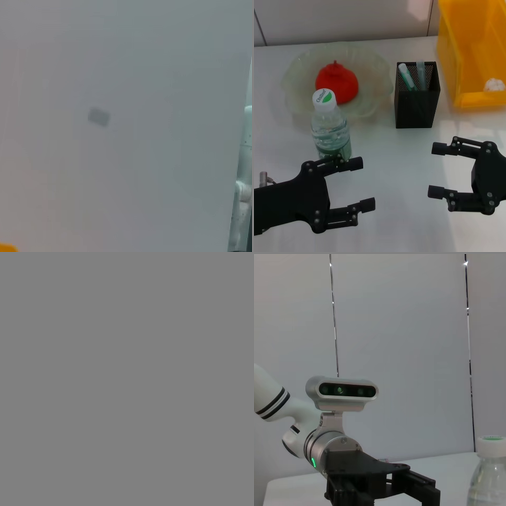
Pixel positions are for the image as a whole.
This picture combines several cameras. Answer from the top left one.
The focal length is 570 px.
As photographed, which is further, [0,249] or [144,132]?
[144,132]

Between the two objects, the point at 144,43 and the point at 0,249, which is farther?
the point at 144,43

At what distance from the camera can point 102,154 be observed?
32.35 inches

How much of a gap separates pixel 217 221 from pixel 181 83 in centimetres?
19.9

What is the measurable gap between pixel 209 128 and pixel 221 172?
6.3 cm

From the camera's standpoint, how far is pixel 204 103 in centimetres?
79.8

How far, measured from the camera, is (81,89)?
0.832 m

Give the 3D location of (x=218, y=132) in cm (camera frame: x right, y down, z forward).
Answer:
(12.8, 0.9, 79.2)

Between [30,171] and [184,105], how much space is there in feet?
0.796

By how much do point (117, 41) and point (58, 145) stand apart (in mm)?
172

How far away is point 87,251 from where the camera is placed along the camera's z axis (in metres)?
0.817

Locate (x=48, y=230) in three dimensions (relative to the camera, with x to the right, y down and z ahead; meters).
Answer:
(-0.112, 0.152, 0.830)

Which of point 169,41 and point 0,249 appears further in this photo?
point 169,41

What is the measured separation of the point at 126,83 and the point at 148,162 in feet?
0.383

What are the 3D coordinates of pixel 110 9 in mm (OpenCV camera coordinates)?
(-22, -164, 829)

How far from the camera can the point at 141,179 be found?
809 millimetres

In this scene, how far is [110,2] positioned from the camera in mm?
830

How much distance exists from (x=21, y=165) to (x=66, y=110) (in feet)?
0.342

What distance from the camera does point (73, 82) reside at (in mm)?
835

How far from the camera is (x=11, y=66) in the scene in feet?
2.802

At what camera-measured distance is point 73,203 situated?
82.6 centimetres
